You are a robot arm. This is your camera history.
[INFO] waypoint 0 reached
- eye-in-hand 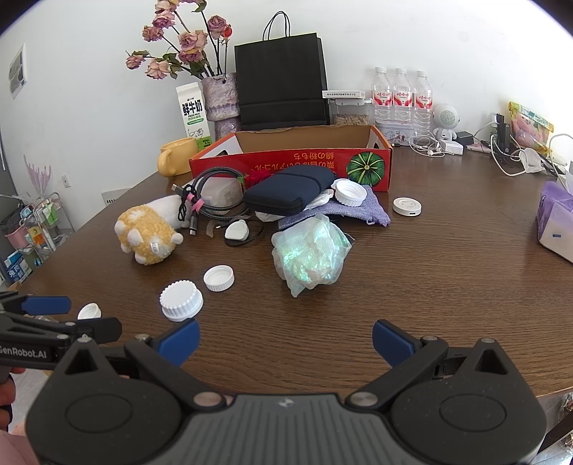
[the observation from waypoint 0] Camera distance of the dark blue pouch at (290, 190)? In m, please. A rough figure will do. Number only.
0.29
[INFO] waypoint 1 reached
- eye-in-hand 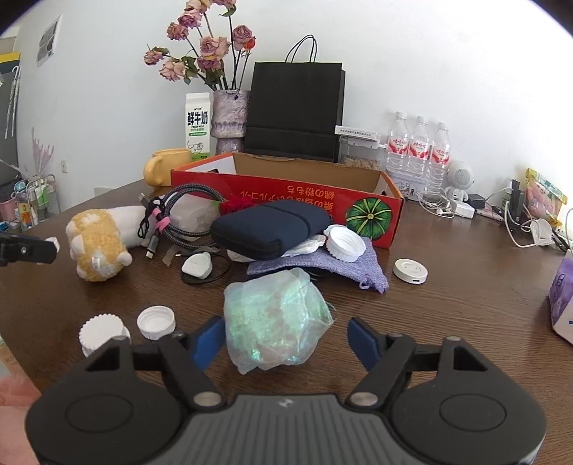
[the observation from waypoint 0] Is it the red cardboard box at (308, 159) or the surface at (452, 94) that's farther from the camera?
surface at (452, 94)
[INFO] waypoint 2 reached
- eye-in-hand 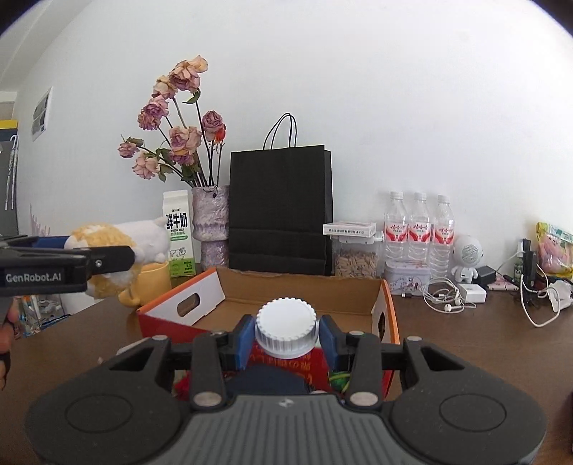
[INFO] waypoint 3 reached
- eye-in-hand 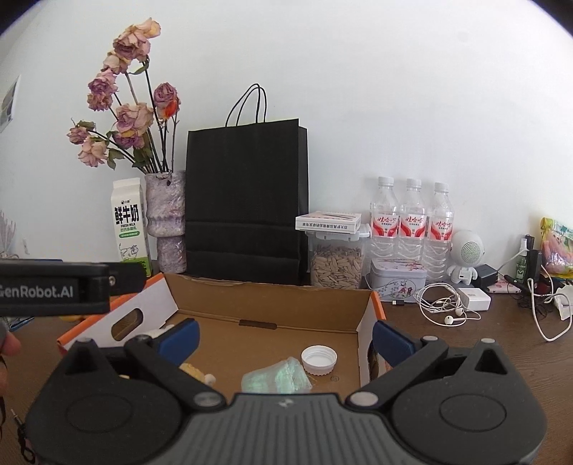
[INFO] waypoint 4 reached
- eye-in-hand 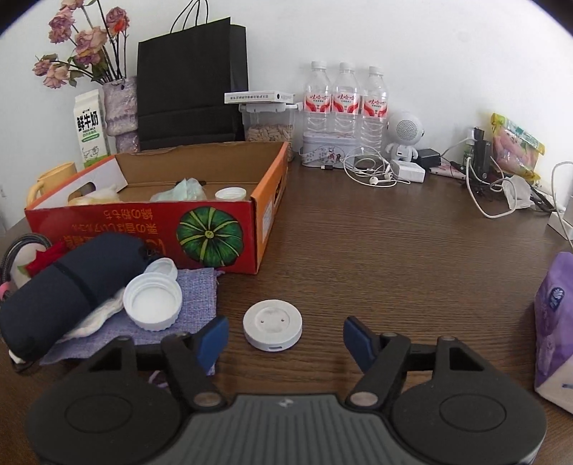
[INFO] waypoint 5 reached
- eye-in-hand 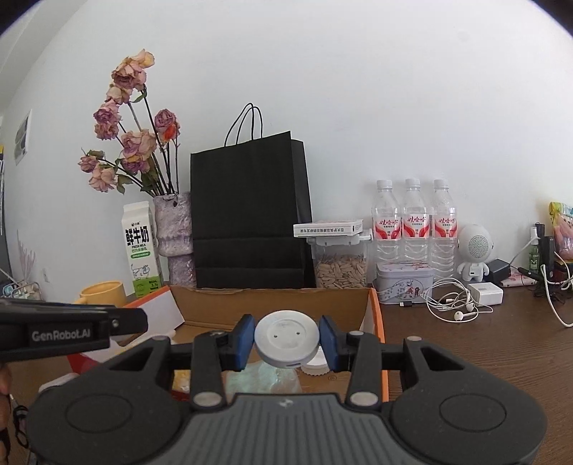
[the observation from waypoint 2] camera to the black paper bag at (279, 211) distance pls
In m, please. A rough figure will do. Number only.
0.63
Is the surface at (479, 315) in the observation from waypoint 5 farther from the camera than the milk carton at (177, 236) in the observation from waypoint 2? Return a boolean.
False
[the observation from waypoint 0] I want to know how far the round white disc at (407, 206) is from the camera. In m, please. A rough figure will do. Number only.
0.33
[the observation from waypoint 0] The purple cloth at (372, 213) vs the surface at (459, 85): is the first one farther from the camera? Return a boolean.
False
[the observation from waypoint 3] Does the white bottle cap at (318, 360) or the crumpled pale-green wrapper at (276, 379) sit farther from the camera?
white bottle cap
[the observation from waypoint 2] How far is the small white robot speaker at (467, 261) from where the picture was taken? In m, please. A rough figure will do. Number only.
0.55
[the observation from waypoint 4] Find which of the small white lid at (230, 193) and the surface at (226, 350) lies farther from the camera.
small white lid at (230, 193)
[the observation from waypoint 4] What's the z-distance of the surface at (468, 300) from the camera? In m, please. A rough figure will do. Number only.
0.20
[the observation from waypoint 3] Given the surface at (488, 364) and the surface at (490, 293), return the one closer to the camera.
surface at (488, 364)
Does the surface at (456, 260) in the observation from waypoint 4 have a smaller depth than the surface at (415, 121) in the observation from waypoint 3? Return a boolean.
True
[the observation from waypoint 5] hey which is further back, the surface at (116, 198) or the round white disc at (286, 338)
surface at (116, 198)
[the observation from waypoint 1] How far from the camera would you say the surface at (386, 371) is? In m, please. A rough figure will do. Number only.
0.07
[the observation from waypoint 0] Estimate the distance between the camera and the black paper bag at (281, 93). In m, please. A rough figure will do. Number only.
0.64
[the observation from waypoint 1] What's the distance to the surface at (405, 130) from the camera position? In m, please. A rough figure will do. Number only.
0.62
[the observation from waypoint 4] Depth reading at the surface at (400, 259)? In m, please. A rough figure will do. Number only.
0.25
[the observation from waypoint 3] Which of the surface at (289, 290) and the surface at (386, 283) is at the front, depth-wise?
surface at (289, 290)
